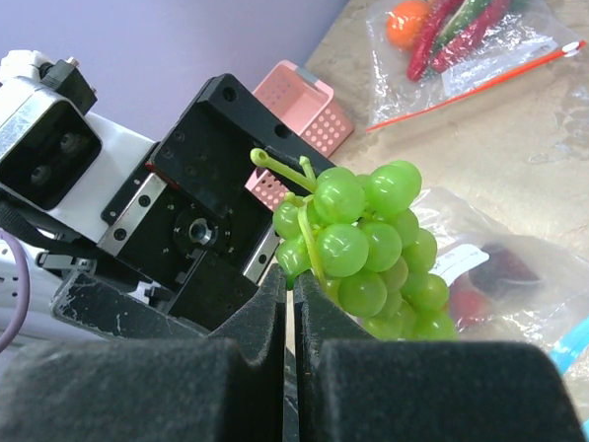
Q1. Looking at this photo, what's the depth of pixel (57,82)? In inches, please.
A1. 6.2

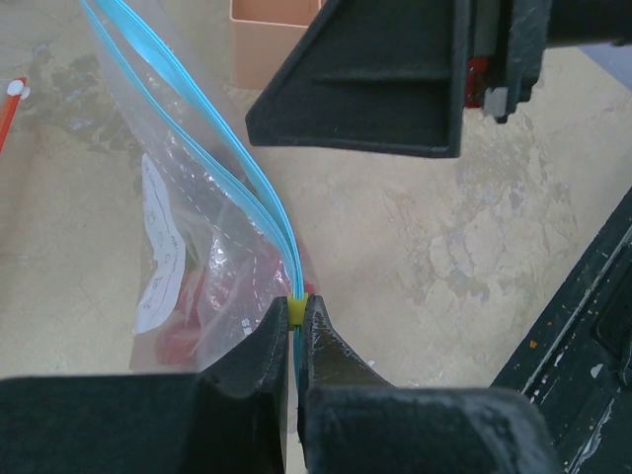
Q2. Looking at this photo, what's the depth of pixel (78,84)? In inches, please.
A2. 15.4

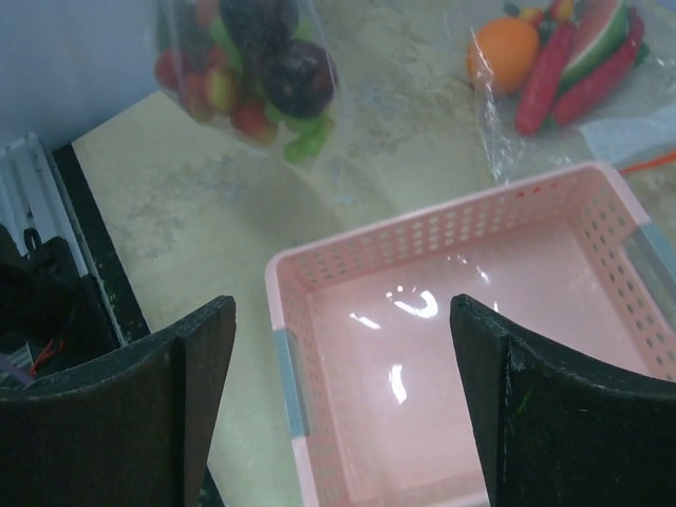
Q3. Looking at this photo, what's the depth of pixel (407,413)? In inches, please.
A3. 14.1

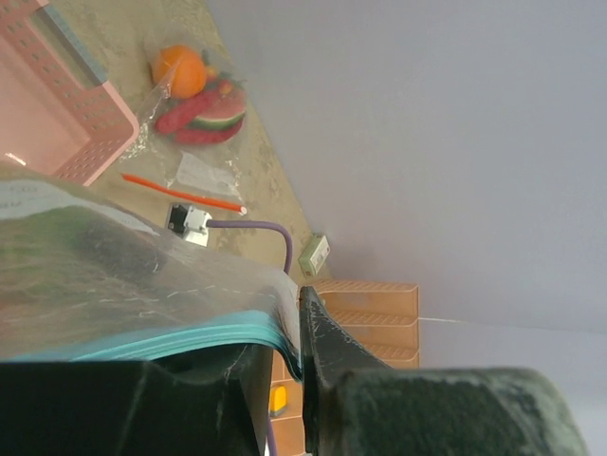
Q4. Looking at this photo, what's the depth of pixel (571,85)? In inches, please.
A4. 22.1

